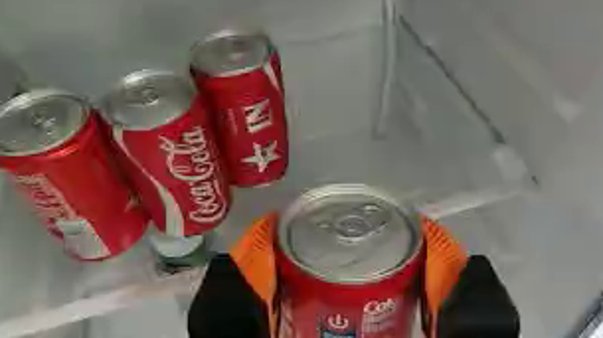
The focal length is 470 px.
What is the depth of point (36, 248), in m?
0.386
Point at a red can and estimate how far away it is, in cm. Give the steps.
Position in the image: (44, 135)
Edges: (13, 97), (130, 244)
Apparent size = √((130 − 13)² + (244 − 97)²) = 188 px
Physical size ≈ 10.8 cm
Depth = focal length × physical size ÷ apparent size = 470 × 10.8 ÷ 188 = 27.0 cm
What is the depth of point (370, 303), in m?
0.135
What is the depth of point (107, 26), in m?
0.436
